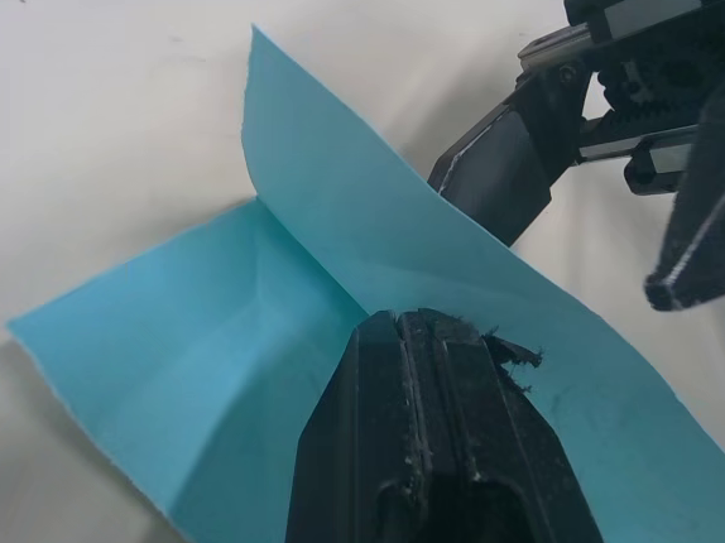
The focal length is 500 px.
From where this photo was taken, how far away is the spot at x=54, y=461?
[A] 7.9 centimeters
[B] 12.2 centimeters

[A]

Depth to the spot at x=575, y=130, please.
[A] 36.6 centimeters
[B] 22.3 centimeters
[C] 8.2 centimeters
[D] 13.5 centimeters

[D]

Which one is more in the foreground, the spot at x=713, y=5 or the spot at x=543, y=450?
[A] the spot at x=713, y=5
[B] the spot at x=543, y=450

[B]

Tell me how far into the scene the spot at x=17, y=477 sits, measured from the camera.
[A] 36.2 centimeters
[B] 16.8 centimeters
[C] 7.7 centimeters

[C]

